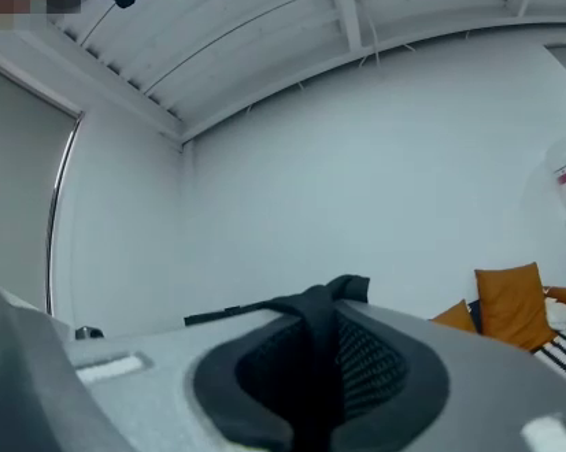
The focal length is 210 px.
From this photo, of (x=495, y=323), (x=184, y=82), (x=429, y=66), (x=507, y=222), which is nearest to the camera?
(x=495, y=323)

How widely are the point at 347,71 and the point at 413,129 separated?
88.3 centimetres

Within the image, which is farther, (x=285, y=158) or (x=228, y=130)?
(x=228, y=130)

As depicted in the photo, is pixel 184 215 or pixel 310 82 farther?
pixel 184 215

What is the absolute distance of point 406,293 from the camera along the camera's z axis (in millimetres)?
1104

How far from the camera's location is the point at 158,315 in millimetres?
1523

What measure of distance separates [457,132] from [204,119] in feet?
7.35

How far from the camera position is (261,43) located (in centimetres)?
135.3

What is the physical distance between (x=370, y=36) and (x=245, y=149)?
1535 mm

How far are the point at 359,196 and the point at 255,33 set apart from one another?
155.0 centimetres

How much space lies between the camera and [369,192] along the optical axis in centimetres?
129.6

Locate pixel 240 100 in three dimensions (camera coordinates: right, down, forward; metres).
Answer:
(-0.436, -1.141, 1.726)

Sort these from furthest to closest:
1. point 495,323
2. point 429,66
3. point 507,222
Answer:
point 429,66, point 507,222, point 495,323

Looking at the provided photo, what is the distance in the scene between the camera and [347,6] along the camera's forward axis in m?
0.92

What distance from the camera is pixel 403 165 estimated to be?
120.8 centimetres

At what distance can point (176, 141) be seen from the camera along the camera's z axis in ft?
6.79

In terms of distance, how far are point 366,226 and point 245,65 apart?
5.655ft

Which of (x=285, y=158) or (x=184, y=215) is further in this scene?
(x=184, y=215)

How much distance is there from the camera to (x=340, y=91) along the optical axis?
59.72 inches

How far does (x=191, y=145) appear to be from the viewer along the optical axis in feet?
7.01

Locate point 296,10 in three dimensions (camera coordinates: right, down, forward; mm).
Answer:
(14, -1632, 1087)

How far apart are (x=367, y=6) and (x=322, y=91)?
33.66 inches

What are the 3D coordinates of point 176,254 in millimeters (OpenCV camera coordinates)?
(-966, 265, 1848)
